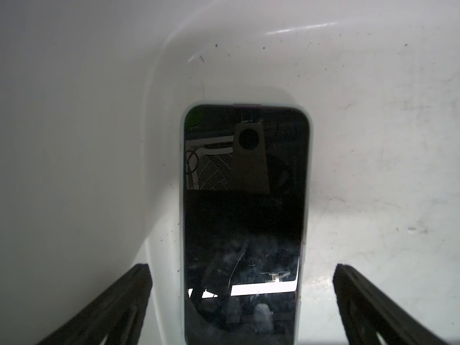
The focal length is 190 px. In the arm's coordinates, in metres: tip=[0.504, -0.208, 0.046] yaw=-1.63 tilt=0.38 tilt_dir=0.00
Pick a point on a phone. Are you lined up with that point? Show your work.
Phone: at (246, 143)
Spot straight below the gripper: (244, 249)
Offset right in the picture ≈ 0.001 m
Offset up in the picture ≈ 0.062 m
Picture right, in the arm's axes = (cos(yaw), sin(yaw)) = (cos(-1.63), sin(-1.63)) = (-0.059, -0.998)
Picture up, in the arm's axes = (-sin(yaw), cos(yaw)) = (0.998, -0.059)
Move = offset right × picture right + offset up × picture up = 0.001 × (-0.059, -0.998) + 0.062 × (0.998, -0.059) = (0.062, -0.005) m
New position = tip + move = (0.504, -0.208) + (0.062, -0.005) = (0.566, -0.213) m
Length of the move = √(0.062² + (-0.005)²) = 0.062 m
Lined up (within 0.02 m)? 0.062 ≥ 0.02, so no
